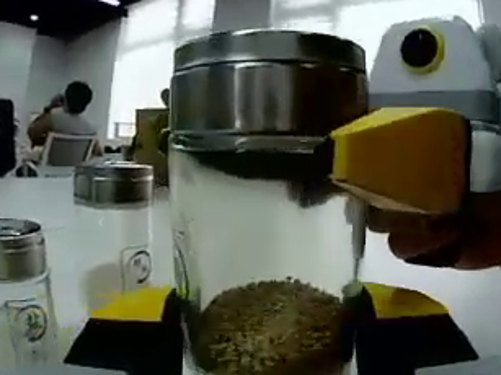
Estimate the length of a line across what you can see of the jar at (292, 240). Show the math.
Real span ≈ 5.3 cm
Edges: (174, 237), (362, 242)
Apparent span = √((362 - 174)² + (242 - 237)²) = 188 px
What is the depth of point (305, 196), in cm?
8.2
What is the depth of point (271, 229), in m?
0.081
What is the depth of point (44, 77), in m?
4.237
